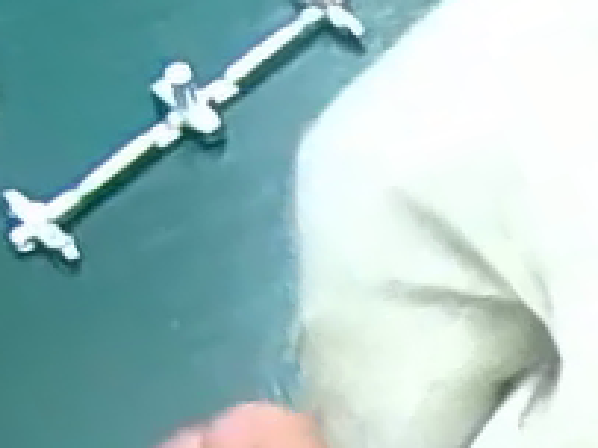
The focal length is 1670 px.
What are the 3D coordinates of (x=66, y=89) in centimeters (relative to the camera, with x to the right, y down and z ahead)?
(-4.1, -2.4, 30.0)

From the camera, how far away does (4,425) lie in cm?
26.4

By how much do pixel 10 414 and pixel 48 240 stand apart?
0.097 feet

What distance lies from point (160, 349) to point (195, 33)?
0.07 meters

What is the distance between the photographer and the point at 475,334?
0.19m

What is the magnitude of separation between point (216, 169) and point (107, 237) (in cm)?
2.1

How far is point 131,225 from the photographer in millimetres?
279

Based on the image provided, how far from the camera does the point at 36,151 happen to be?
0.29 metres

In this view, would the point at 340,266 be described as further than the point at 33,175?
No

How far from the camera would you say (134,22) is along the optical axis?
30.5 cm

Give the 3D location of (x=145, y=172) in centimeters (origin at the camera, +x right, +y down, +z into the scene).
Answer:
(-2.5, -0.9, 28.4)

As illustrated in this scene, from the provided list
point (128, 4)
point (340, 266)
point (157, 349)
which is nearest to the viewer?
point (340, 266)

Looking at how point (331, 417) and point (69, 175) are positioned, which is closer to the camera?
point (331, 417)

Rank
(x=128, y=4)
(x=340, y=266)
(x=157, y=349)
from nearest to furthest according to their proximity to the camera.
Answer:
1. (x=340, y=266)
2. (x=157, y=349)
3. (x=128, y=4)

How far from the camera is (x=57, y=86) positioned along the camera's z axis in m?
0.30

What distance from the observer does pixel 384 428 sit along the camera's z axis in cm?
18.7

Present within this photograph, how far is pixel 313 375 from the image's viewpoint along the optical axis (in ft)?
0.63

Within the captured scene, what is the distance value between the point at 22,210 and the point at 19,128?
0.02 m

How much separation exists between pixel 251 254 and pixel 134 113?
37 millimetres

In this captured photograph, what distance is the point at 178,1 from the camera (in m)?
0.31

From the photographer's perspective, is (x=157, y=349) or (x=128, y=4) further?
(x=128, y=4)

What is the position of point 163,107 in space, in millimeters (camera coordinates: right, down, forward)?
(-23, -20, 289)
